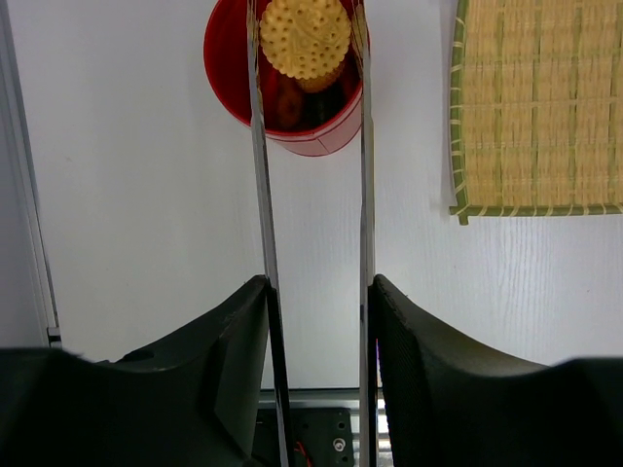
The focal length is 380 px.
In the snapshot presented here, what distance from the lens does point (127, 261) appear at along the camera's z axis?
42.8cm

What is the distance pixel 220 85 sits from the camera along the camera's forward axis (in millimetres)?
247

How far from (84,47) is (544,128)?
18.88 inches

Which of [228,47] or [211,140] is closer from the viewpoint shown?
[228,47]

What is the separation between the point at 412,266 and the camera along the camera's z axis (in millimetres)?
391

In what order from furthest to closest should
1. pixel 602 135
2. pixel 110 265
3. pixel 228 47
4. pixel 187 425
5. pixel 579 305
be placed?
pixel 110 265 → pixel 579 305 → pixel 602 135 → pixel 228 47 → pixel 187 425

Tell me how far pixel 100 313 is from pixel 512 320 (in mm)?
456

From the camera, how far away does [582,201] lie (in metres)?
0.358

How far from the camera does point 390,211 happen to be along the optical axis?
387 millimetres

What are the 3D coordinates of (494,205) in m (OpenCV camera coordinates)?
(0.171, -0.027, 0.363)

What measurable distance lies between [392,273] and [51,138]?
15.99 inches

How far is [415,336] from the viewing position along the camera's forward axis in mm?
85

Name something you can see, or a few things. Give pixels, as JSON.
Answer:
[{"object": "red lunch box", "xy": [316, 144]}]

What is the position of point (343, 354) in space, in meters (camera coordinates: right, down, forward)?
(0.029, 0.131, 0.412)

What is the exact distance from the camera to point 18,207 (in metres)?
0.438

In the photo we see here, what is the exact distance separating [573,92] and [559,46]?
0.147ft

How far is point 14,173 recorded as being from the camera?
0.435 meters

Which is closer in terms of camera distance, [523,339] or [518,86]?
[518,86]
